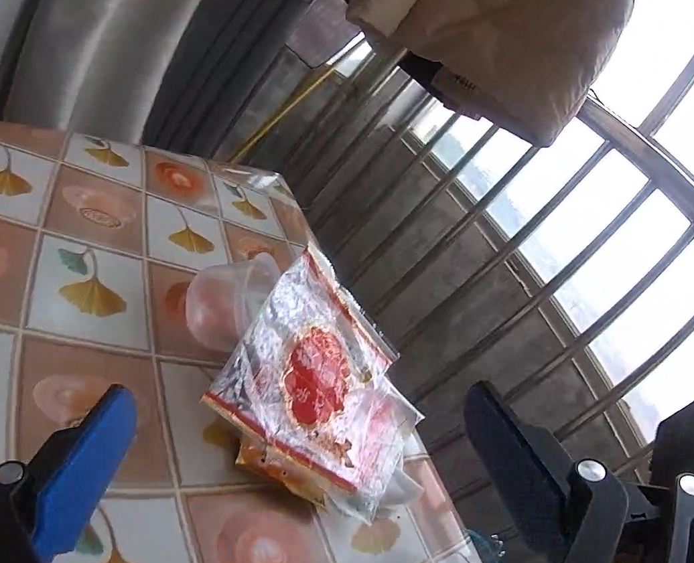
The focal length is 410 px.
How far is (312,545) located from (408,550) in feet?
0.312

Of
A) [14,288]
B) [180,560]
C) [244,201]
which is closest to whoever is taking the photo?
[180,560]

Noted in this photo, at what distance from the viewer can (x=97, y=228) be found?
0.987 ft

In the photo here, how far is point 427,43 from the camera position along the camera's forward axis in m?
0.702

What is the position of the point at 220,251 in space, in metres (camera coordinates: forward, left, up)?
(0.403, 0.128, 0.031)

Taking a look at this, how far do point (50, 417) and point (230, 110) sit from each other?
820mm

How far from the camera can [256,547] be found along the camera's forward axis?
211mm

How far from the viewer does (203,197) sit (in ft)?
1.477

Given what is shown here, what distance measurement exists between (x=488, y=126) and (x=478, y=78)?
44.0cm

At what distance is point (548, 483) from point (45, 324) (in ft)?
0.902

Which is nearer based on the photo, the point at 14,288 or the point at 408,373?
the point at 14,288

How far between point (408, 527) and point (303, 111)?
5.110 ft

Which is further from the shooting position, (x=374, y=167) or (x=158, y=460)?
(x=374, y=167)

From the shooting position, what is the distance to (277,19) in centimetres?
71.8

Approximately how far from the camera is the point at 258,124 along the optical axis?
151.4 cm

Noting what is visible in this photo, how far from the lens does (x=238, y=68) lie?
2.536 ft

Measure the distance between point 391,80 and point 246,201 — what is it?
117.7 centimetres

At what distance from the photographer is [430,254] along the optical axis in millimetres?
1163

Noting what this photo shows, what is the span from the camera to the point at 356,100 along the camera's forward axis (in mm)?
1541

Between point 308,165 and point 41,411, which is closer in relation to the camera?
point 41,411

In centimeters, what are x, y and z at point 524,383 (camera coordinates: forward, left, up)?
(86.3, -41.2, -23.1)

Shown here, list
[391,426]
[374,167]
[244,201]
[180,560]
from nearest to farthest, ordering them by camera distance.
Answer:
[180,560] < [391,426] < [244,201] < [374,167]

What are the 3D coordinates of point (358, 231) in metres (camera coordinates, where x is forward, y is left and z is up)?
(1.372, -0.040, 0.166)
